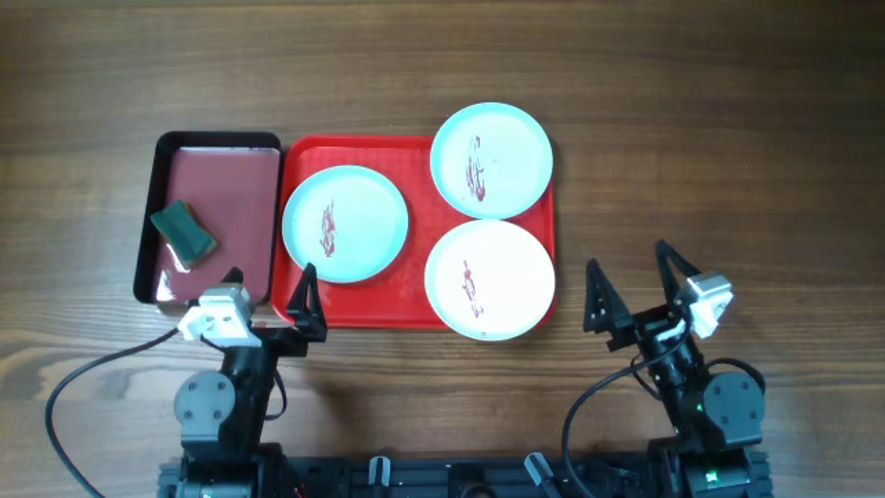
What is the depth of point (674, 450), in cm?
64.5
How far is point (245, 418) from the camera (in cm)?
62.2
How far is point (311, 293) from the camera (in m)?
0.734
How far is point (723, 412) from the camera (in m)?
0.577
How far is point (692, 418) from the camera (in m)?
0.620
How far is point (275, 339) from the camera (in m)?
0.678
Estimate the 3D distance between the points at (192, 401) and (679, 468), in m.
0.482
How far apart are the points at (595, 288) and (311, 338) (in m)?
0.328
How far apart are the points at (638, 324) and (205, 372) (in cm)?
43.2
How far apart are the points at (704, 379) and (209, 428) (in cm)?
46.3
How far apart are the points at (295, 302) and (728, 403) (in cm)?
44.5
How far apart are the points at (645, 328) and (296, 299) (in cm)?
37.2
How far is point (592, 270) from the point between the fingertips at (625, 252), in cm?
5.3
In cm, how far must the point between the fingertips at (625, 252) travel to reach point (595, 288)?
5.9
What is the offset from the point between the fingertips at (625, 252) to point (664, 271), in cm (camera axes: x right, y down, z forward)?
5.1, 2.3, 1.9
